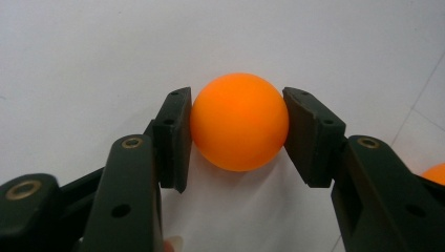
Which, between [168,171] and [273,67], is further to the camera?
[273,67]

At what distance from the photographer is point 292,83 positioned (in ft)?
0.426

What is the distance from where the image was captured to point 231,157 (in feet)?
0.275

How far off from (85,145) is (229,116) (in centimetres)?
7.0

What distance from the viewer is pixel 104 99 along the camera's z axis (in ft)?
0.371

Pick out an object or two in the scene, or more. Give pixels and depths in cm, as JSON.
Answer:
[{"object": "orange ball", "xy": [239, 121], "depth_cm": 8.1}, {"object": "table", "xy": [105, 52], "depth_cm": 12.3}]

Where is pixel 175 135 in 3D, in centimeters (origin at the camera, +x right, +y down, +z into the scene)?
(-1.5, 0.3, 7.5)

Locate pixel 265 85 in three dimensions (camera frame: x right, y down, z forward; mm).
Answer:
(17, -16, 90)

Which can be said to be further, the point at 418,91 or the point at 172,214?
the point at 418,91

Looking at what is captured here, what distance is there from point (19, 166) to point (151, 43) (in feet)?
0.281

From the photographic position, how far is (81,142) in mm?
104

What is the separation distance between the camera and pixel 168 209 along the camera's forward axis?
0.098 metres

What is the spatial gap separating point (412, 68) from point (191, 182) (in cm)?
15.6

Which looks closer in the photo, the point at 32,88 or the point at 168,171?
the point at 168,171

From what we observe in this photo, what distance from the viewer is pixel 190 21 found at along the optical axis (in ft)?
0.454

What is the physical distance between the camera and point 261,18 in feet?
0.480

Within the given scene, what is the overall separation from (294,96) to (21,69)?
0.134m

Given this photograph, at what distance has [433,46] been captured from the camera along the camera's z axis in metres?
0.156
